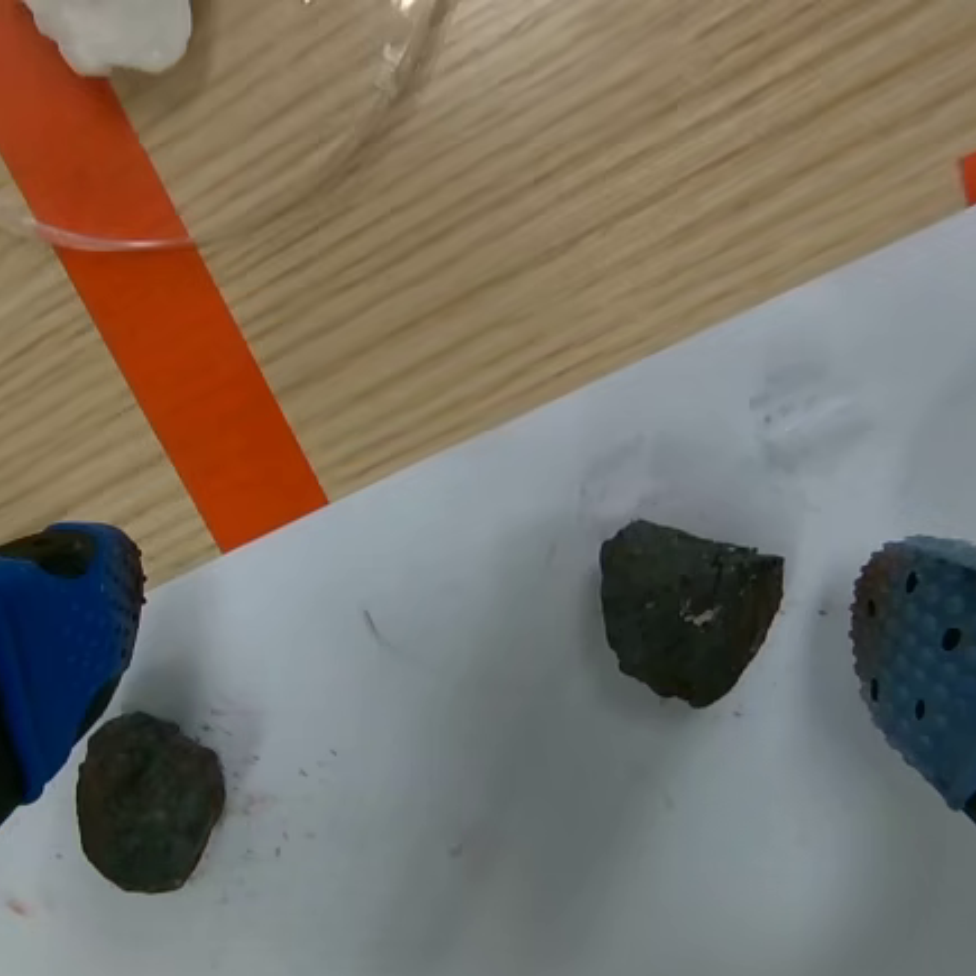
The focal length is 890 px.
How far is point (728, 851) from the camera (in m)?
0.145
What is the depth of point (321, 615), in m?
0.141
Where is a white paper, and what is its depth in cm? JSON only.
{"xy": [571, 900], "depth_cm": 15.1}
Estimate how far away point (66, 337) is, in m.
0.134
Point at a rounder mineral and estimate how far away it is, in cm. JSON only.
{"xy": [149, 799], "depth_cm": 13.8}
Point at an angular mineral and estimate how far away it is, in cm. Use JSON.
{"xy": [687, 609], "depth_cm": 11.6}
